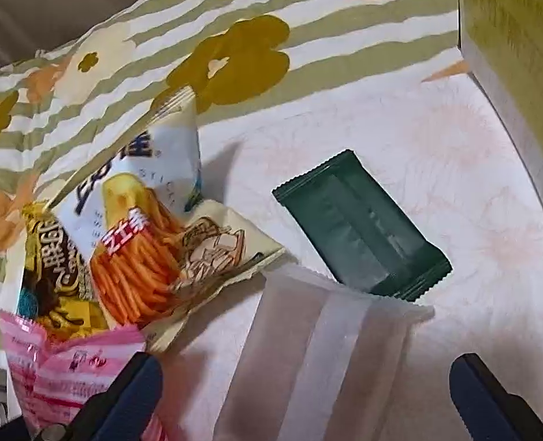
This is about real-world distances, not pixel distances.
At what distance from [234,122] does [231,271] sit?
1.261 feet

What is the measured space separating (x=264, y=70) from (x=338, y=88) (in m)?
0.143

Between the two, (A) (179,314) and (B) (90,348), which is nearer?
(B) (90,348)

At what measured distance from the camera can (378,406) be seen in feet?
0.423

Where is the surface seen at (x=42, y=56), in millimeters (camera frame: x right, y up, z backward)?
(-880, 645, -1042)

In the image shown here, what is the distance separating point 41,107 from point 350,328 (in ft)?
3.557

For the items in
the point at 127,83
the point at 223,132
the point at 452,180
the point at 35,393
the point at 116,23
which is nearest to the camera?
the point at 35,393

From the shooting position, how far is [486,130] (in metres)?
0.185

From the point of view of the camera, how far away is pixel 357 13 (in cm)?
55.7

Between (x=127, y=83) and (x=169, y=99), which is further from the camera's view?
(x=127, y=83)

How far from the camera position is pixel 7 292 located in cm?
53.3

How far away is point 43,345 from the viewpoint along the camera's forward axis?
0.513 ft

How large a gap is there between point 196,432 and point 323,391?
0.092m

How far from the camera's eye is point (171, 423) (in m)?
0.174

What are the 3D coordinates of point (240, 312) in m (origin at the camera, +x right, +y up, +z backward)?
(-0.017, -0.050, -0.189)

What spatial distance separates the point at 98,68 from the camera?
2.552 ft

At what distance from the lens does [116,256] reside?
167 mm
